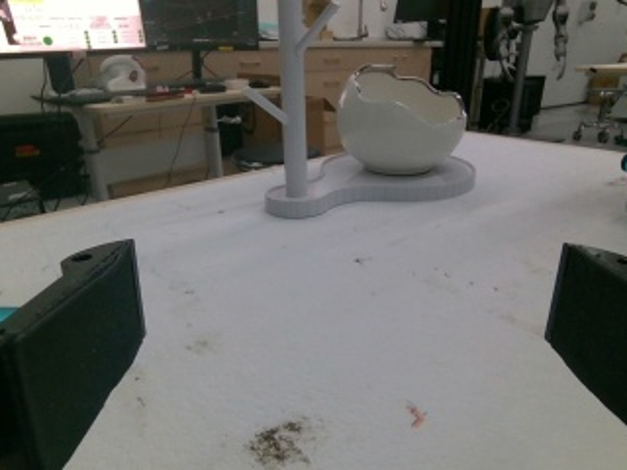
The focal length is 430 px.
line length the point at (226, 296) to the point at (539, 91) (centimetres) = 434.2
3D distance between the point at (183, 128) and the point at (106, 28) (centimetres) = 47.7
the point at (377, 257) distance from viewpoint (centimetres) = 30.4
